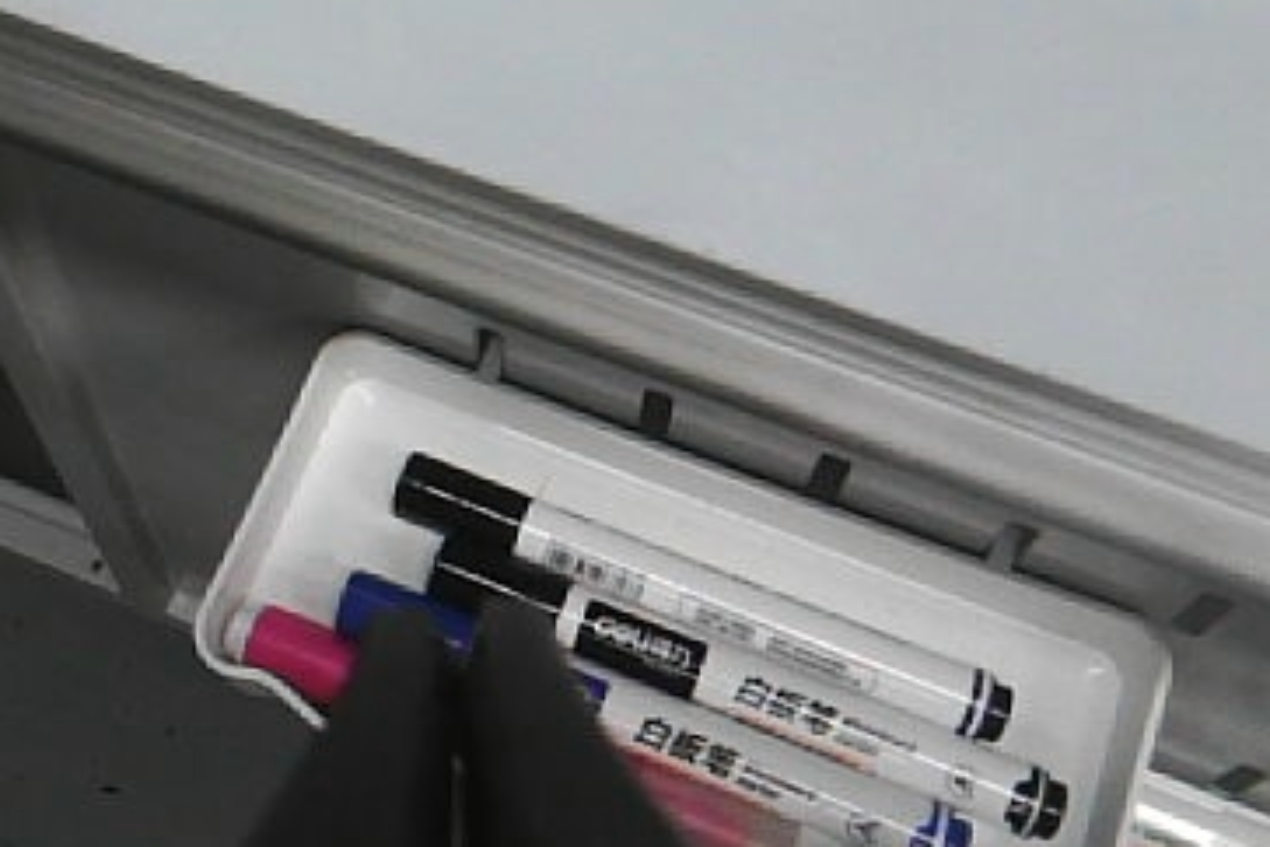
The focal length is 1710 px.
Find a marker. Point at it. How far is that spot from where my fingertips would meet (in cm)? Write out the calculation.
Where the fingertips would meet: at (468, 733), depth ≈ 11.7 cm
Marker: at (628, 568), depth ≈ 38.8 cm
Forward = object depth - fingertip depth = 38.8 - 11.7 = 27.1 cm
Right of the fingertips ≈ 3.8 cm
Down from the fingertips ≈ 3.6 cm
Straight-line distance = √(forward² + right² + down²) = √(27.1² + 3.8² + 3.6²) = 27.6 cm
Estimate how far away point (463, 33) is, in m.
0.250
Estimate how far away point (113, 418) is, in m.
0.524
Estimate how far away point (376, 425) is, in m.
0.407
